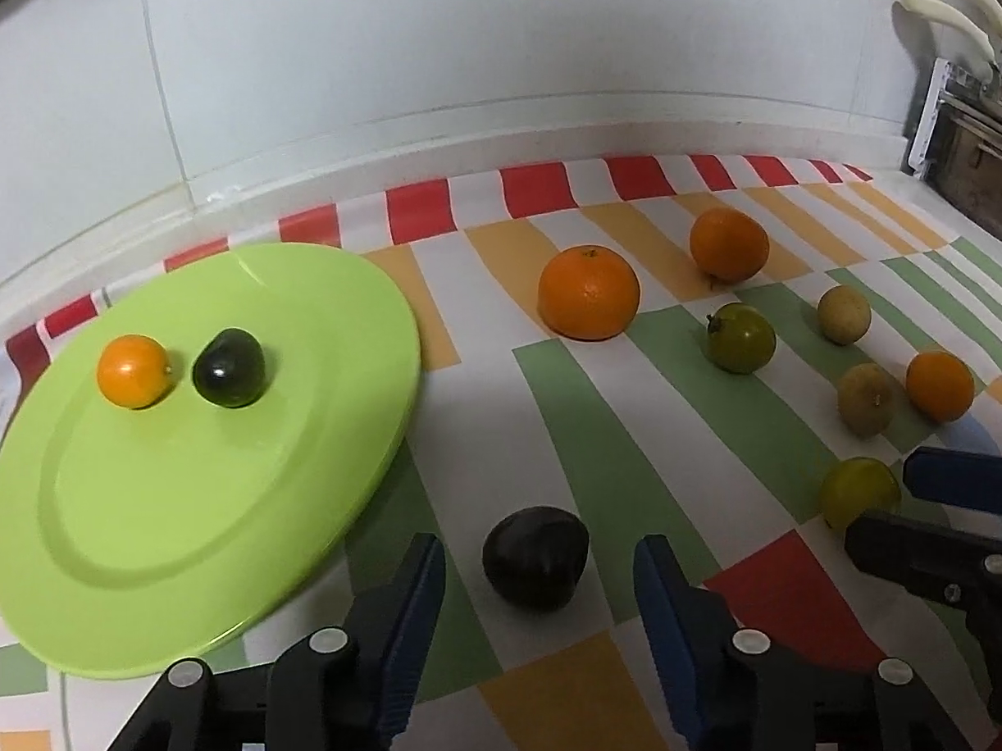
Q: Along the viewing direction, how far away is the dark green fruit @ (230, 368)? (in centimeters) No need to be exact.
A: Maybe 16 cm.
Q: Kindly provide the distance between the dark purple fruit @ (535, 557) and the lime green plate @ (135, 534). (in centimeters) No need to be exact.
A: 14 cm or so.
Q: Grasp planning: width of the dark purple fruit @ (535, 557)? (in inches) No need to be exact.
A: Looks like 1 in.
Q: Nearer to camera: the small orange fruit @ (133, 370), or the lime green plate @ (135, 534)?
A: It's the lime green plate.
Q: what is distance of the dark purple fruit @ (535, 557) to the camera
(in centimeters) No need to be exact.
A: Approximately 12 cm.
